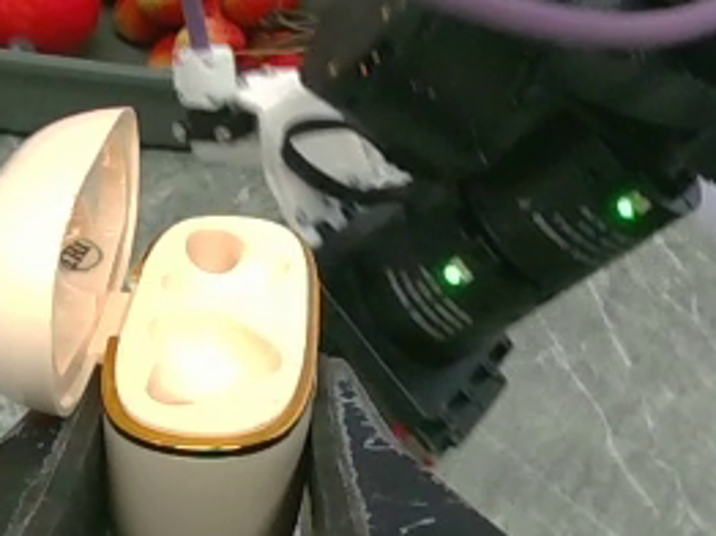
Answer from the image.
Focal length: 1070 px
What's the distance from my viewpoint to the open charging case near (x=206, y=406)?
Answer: 11.0 centimeters.
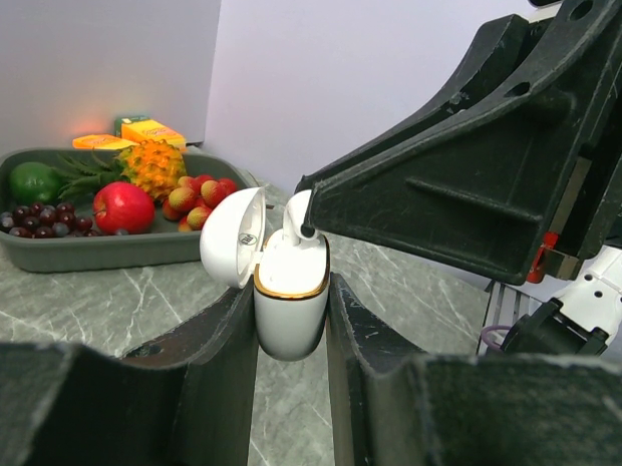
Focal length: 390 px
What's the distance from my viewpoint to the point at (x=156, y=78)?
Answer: 77.4 centimeters.
